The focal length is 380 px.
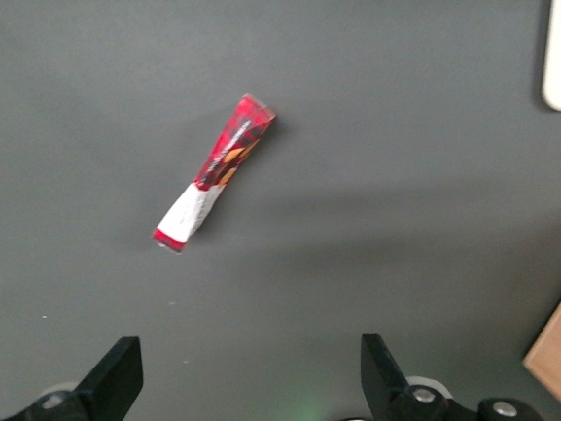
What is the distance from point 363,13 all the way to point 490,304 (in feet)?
1.631

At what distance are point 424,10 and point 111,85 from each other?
433 mm

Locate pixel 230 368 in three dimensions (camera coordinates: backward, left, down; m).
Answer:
(-0.647, 0.086, 0.275)

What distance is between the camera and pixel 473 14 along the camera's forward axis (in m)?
0.505

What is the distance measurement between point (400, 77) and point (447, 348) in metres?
0.456

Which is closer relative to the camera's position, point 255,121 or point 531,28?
point 255,121

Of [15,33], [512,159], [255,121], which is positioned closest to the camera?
[255,121]

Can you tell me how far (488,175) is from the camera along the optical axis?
1.854 feet

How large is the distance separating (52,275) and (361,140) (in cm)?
52.4

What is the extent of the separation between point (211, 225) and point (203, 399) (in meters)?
0.328

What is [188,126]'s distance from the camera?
1.752ft

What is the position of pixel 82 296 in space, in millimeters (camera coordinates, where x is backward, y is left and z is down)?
(-601, 322, 139)

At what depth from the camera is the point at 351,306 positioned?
61.9cm

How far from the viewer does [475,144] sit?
1.813 feet

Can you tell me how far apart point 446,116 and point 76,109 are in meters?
0.522

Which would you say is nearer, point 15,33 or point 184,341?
point 15,33

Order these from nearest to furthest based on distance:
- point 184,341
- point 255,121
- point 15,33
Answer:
1. point 255,121
2. point 15,33
3. point 184,341

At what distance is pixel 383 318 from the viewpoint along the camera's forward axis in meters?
0.627

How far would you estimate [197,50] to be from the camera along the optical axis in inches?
19.99

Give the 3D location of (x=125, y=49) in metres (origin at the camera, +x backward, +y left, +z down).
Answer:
(-0.504, 0.207, -0.216)

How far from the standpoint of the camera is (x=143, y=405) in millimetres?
664

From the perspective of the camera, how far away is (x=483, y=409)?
0.312 ft
